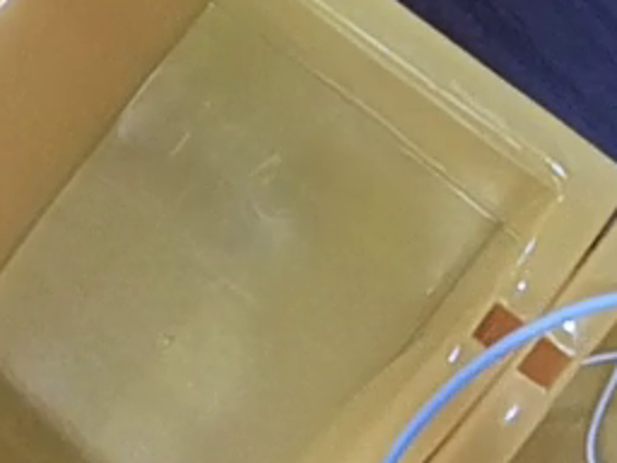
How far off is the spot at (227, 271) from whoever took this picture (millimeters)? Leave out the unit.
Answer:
213
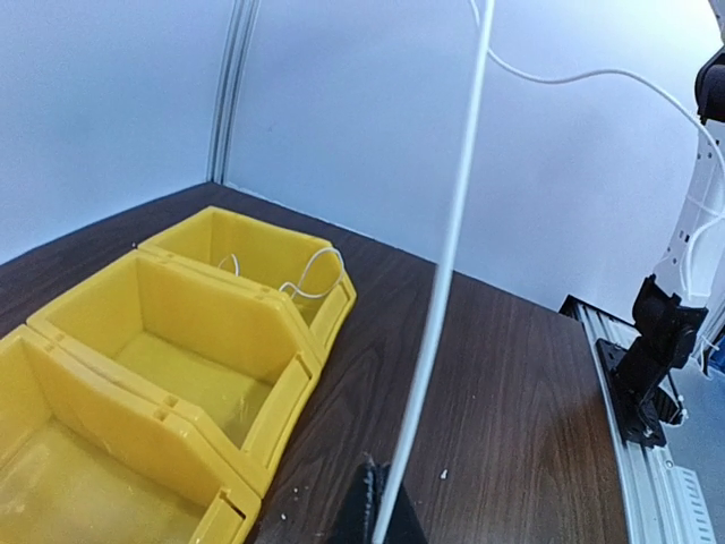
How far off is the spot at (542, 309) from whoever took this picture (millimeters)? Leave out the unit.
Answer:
547
